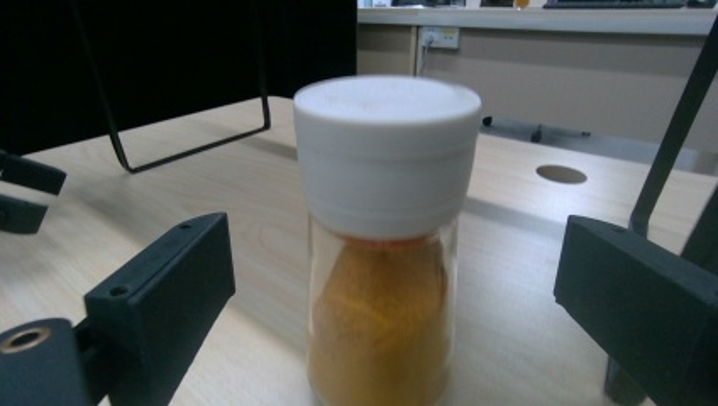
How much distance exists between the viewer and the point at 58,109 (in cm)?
91.2

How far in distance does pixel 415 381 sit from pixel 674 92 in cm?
168.1

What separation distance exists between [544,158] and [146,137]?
0.58 meters

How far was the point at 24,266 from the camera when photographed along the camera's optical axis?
29.4cm

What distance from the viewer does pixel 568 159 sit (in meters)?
0.48

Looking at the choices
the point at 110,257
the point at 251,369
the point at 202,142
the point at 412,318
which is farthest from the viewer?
the point at 202,142

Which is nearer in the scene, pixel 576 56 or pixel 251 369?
pixel 251 369

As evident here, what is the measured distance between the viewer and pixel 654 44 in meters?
1.30

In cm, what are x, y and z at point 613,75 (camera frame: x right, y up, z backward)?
(98.6, 49.4, -141.3)

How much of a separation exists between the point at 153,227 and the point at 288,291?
0.545ft

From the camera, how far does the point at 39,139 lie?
0.93 metres

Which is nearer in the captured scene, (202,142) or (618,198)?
(618,198)

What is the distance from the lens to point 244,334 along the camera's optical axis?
23.4 cm

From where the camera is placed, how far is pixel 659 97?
1354mm

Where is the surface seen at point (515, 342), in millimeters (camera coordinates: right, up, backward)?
(96, -86, -225)

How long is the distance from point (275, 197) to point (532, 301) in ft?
0.87

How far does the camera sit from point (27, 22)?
32.72 inches

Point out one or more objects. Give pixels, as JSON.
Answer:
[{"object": "white-lidded jar", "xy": [386, 246]}]
